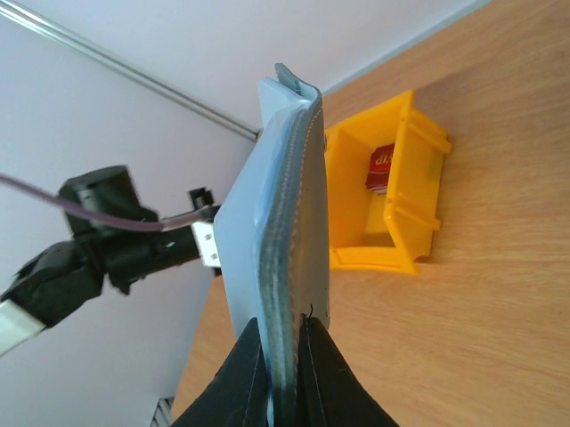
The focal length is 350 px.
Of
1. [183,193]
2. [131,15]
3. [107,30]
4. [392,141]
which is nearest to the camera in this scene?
[392,141]

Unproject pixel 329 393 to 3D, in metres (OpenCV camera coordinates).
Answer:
(0.008, 0.029, 0.056)

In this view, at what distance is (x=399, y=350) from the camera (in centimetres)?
34.7

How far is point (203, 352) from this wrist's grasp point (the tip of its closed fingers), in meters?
0.714

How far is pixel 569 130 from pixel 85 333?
89.4 centimetres

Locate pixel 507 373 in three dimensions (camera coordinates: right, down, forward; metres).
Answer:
(0.170, 0.123, 0.262)

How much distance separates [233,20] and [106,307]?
66.3 cm

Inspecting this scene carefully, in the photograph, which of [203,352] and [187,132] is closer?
[203,352]

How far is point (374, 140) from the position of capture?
44.3cm

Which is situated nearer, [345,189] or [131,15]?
[345,189]

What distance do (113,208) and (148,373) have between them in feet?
2.074

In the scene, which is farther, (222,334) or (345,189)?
(222,334)

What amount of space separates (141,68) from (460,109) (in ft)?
2.428

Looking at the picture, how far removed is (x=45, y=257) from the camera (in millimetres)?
372

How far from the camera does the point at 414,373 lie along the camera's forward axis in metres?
0.325

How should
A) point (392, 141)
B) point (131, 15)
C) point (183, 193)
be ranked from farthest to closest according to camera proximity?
point (183, 193) → point (131, 15) → point (392, 141)

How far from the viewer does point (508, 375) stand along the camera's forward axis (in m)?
0.261

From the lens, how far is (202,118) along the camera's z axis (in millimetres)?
936

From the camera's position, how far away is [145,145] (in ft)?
2.817

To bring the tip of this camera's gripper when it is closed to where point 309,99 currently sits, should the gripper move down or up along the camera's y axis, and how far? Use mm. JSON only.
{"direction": "up", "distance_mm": 74}

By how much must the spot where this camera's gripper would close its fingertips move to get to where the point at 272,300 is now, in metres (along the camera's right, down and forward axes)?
(-0.003, -0.015, -0.020)

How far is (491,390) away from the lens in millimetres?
267

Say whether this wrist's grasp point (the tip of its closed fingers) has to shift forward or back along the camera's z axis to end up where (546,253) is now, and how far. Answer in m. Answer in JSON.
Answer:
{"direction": "forward", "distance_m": 0.173}

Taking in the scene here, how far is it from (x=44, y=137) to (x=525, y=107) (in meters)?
0.862

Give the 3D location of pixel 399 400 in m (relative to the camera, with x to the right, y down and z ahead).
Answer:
(0.110, 0.179, 0.328)

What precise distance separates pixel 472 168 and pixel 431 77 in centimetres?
16.3

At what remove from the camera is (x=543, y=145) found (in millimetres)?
300
